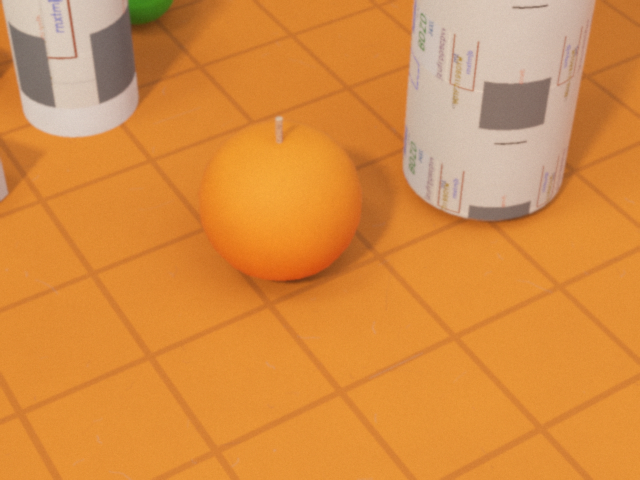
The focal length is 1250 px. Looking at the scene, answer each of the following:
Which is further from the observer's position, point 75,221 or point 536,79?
point 75,221

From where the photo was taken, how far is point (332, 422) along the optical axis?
42.4 centimetres

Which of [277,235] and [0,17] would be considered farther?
[0,17]

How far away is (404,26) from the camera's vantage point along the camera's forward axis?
0.60 m

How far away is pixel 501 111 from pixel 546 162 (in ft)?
0.12

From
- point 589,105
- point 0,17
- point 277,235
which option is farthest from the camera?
point 0,17

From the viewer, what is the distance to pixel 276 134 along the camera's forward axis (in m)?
0.44

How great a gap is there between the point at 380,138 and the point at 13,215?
0.16 metres

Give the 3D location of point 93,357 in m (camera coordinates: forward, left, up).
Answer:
(0.444, 0.080, -0.042)

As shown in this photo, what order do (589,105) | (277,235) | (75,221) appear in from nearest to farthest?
(277,235), (75,221), (589,105)

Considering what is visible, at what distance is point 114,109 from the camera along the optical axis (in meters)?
0.53

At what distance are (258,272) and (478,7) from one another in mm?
121

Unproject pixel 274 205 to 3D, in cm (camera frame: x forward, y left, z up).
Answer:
(43.4, 1.6, 1.2)

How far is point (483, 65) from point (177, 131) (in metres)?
0.15

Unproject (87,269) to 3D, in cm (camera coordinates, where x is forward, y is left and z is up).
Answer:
(47.6, 8.9, -1.1)

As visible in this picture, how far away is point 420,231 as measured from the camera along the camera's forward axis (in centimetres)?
49.4

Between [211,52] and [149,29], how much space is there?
0.04m

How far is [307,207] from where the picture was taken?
0.44m

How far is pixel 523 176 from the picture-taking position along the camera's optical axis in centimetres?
47.7

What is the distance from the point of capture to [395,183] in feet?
1.69

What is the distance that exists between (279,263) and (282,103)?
0.13 meters

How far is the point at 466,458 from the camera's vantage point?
1.356ft
